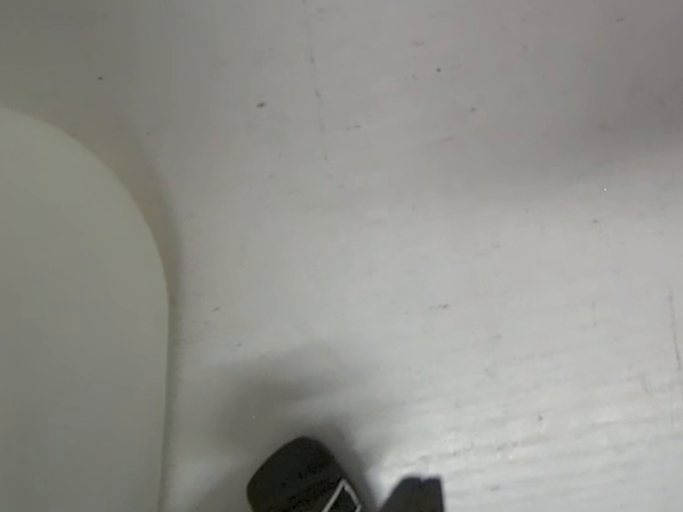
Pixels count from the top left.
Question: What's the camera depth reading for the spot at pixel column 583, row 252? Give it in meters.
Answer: 0.143 metres

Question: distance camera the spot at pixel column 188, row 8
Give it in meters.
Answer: 0.158 metres

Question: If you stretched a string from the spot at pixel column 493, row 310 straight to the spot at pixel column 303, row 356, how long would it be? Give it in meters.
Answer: 0.046 metres

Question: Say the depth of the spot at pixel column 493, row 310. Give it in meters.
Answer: 0.154 metres

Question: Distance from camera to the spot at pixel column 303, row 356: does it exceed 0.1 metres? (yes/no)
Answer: yes

